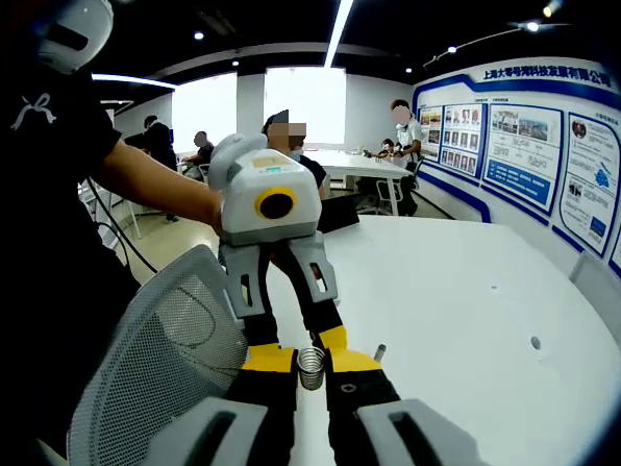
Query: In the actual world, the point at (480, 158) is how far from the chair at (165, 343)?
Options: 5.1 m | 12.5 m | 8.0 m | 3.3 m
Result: 3.3 m
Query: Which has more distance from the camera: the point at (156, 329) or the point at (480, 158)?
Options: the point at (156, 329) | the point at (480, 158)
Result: the point at (480, 158)
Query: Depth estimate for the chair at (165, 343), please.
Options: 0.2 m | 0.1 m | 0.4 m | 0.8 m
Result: 0.2 m
